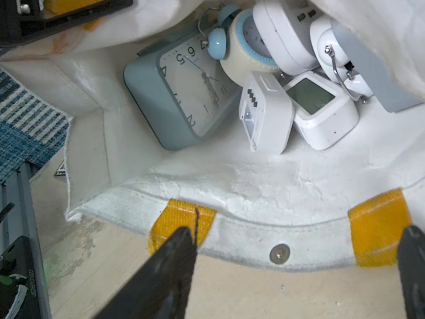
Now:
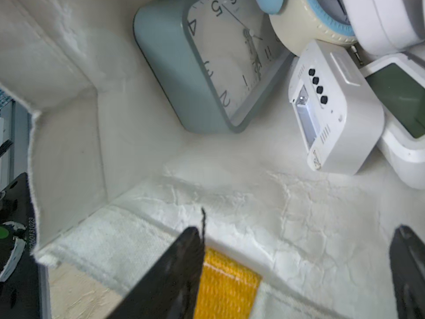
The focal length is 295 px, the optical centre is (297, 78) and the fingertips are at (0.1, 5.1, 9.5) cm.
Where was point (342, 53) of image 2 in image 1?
[269, 76]
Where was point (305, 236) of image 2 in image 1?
[248, 189]
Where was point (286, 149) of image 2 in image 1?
[238, 150]
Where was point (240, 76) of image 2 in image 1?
[202, 105]
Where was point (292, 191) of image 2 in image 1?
[241, 170]
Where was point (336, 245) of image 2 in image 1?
[267, 190]
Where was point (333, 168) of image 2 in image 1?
[265, 147]
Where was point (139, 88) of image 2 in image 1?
[129, 114]
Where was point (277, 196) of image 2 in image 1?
[229, 174]
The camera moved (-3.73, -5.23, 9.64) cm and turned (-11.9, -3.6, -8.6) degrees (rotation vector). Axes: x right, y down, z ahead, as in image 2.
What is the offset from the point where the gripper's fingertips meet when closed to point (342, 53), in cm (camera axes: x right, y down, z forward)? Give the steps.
Match in image 1: (269, 76)
Lens distortion: small
Corrected for the turn = (269, 76) rotated by (11.9, 3.6, 8.6) degrees = (292, 11)
Disparity in x = 292 − 342 = -50 px
Pixels from centre = 292 − 297 = -5 px
Depth = (focal length × move right − pixels from centre × move ahead) ÷ disparity = (295 × (-3.73) − (-5) × 9.64) ÷ (-50) = (-1100.35 − (-48.2)) ÷ (-50) = -1052.15 ÷ (-50) = 21.0 cm
Right of the camera = (x − centre x) × depth ÷ focal length = (342 − 297) × 21.0 ÷ 295 = 3.2 cm
Down from the camera = (y − centre y) × depth ÷ focal length = (53 − 78) × 21.0 ÷ 295 = -1.8 cm
Offset = (right, down, depth) − fingertips = (3.2, -1.8, 21.0) − (0.1, 5.1, 9.5) = (3.1, -6.9, 11.5) cm
Between the fingers? no
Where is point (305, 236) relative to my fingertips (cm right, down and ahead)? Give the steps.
Match in image 1: (248, 189)
Lens distortion: small
Corrected for the turn = (248, 189) rotated by (11.9, 3.6, 8.6) degrees = (258, 116)
Disparity in y = 116 − 236 = -120 px
Pixels from centre = 116 − 78 = 38 px
Depth = (focal length × move down − pixels from centre × move ahead) ÷ disparity = (295 × (-5.23) − 38 × 9.64) ÷ (-120) = (-1542.85 − 366.32) ÷ (-120) = -1909.17 ÷ (-120) = 15.9 cm
Right of the camera ≈ 0.5 cm
Down from the camera ≈ 7.9 cm
Offset = (right, down, depth) − fingertips = (0.5, 7.9, 15.9) − (0.1, 5.1, 9.5) = (0.4, 2.8, 6.4) cm
Between the fingers? no
